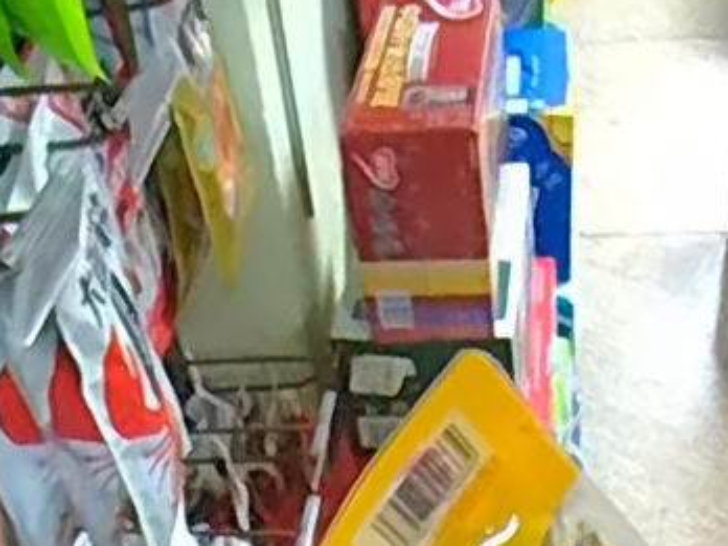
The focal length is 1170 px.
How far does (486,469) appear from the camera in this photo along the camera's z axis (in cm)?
29.2

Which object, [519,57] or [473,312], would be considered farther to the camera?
[519,57]

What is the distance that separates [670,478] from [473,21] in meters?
1.054

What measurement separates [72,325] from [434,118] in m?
0.412

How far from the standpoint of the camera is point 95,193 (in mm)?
598

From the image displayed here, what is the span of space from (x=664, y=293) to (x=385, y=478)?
6.501 feet

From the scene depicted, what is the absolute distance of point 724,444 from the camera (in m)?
1.862

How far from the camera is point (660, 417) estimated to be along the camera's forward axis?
6.331 ft

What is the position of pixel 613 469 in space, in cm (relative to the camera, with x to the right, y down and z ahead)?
(39.3, 30.9, 181.8)

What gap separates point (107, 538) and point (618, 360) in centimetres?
149.0

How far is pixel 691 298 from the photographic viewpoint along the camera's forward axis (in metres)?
2.172

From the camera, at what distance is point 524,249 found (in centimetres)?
118.3

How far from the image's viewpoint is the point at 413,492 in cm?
27.9

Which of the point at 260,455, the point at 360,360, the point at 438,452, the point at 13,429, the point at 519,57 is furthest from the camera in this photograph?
the point at 519,57

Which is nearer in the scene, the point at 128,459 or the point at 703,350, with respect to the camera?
the point at 128,459

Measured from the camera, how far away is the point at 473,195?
886 mm

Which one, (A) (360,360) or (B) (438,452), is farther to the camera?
(A) (360,360)

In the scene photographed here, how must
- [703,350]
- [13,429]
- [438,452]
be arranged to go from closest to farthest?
[438,452], [13,429], [703,350]

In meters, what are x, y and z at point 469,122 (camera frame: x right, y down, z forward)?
(0.077, -0.110, 0.854)

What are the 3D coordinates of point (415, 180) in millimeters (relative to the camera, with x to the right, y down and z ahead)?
(39, -69, 880)

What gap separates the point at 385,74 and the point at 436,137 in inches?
4.23

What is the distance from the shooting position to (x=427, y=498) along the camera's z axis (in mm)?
282

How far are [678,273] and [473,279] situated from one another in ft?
4.524
